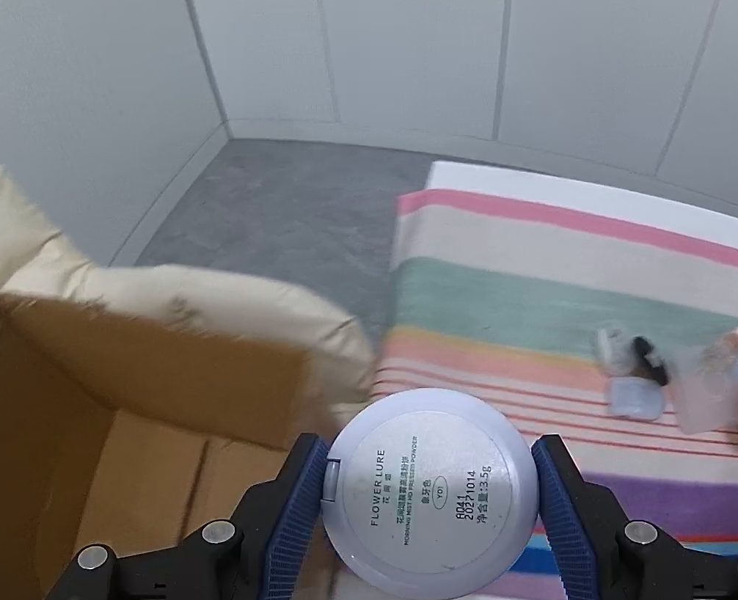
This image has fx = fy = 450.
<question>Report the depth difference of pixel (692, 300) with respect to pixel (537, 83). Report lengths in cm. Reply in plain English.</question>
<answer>Something like -58.6 centimetres.</answer>
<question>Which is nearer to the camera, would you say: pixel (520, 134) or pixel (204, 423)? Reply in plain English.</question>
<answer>The nearer one is pixel (204, 423).</answer>
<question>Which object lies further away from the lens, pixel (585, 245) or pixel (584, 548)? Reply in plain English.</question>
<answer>Farther: pixel (585, 245)</answer>
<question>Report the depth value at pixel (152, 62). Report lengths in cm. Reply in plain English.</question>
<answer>103.5 centimetres from the camera.</answer>
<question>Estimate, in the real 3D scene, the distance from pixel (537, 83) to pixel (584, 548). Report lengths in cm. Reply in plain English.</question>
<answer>Around 116.2 centimetres, point to point.</answer>
